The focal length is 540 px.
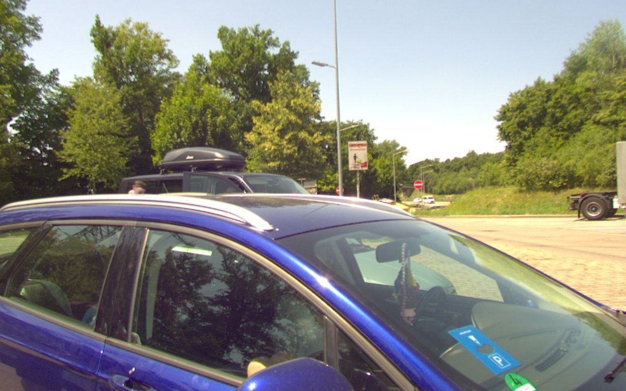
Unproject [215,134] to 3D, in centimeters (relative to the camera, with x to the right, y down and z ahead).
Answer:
(-645, -386, 3445)

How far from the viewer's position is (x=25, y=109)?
126 ft

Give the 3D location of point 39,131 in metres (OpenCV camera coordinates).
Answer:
(-19.49, -4.44, 36.38)

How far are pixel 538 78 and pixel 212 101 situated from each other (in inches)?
1223

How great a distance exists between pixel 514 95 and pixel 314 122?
35618 mm

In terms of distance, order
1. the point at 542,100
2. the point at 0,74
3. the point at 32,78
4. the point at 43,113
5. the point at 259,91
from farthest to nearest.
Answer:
1. the point at 259,91
2. the point at 542,100
3. the point at 32,78
4. the point at 43,113
5. the point at 0,74

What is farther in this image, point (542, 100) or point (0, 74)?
point (542, 100)

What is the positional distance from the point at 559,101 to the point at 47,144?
4111cm

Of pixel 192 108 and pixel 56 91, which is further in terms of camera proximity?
pixel 56 91

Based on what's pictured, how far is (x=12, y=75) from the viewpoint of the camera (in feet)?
111

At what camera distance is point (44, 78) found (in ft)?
136

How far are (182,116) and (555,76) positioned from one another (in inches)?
1414

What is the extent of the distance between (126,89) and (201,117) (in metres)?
12.9

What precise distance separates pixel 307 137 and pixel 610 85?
116 feet

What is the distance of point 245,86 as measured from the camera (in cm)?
7040

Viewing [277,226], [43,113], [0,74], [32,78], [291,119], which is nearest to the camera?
[277,226]

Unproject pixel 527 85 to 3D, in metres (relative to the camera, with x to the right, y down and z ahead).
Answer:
(19.46, -9.89, 51.60)

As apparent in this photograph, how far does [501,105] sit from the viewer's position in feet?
169

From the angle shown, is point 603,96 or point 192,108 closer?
point 192,108

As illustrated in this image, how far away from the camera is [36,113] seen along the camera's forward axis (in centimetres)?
3664

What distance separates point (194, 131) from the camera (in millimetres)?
34103

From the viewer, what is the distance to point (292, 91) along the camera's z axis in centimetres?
2496

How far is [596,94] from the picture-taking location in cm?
5125
